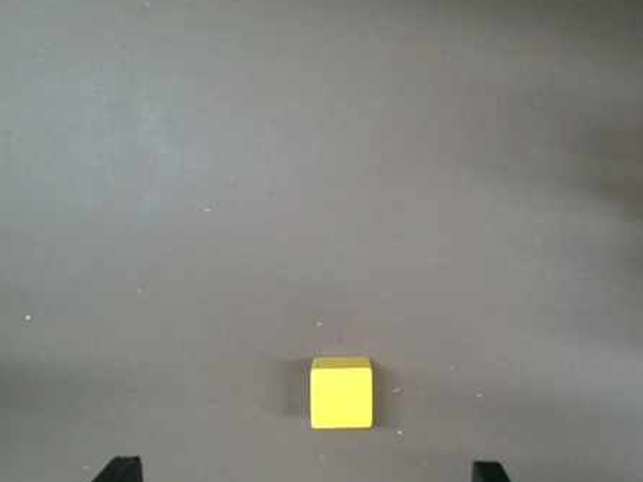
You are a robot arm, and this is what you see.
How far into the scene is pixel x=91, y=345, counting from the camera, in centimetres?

Measured from the camera, pixel x=91, y=345 is 51.0 centimetres away.

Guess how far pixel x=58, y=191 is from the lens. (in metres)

The distance between the lens and pixel x=58, y=191 is 0.513 metres.

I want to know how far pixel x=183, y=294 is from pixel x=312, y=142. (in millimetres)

Taking depth into account, pixel x=183, y=294 and pixel x=312, y=142 are 176 millimetres apart.

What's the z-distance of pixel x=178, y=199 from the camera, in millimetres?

The camera is separated from pixel x=178, y=199 by 504 millimetres.

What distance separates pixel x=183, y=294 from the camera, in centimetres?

In this image, the depth of pixel x=183, y=294 is roughly 50.4 centimetres.

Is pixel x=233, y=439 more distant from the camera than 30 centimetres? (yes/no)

yes

